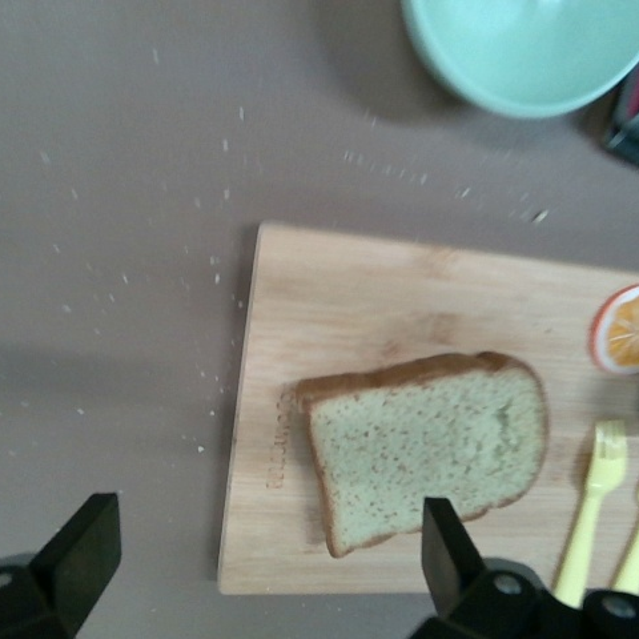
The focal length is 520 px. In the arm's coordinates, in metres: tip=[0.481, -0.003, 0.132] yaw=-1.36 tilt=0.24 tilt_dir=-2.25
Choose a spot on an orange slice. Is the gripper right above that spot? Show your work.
Orange slice: pixel (634, 325)
Spot straight below the gripper: (251, 364)
Error right in the image ≈ 0.227 m
Error up in the image ≈ 0.011 m
Image right, in the arm's axes = (cos(yaw), sin(yaw)) = (cos(-1.36), sin(-1.36)) = (0.209, -0.978)
Image up, in the arm's axes = (-sin(yaw), cos(yaw)) = (0.978, 0.209)
Move = error right · image right + error up · image up = 0.227 · (0.209, -0.978) + 0.011 · (0.978, 0.209) = (0.058, -0.220) m
Goal = tip + move = (0.481, -0.003) + (0.058, -0.220) = (0.539, -0.223) m
Length of the move = √(0.058² + (-0.220)²) = 0.228 m
Lined up (within 0.02 m)? 0.228 ≥ 0.02, so no
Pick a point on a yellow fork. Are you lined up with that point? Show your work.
Yellow fork: pixel (589, 501)
Spot straight below the gripper: (251, 364)
Error right in the image ≈ 0.221 m
Error up in the image ≈ -0.114 m
Image right, in the arm's axes = (cos(yaw), sin(yaw)) = (cos(-1.36), sin(-1.36)) = (0.209, -0.978)
Image up, in the arm's axes = (-sin(yaw), cos(yaw)) = (0.978, 0.209)
Move = error right · image right + error up · image up = 0.221 · (0.209, -0.978) + (-0.114) · (0.978, 0.209) = (-0.065, -0.240) m
Goal = tip + move = (0.481, -0.003) + (-0.065, -0.240) = (0.416, -0.243) m
Length of the move = √((-0.065)² + (-0.240)²) = 0.249 m
Lined up (within 0.02 m)? 0.249 ≥ 0.02, so no
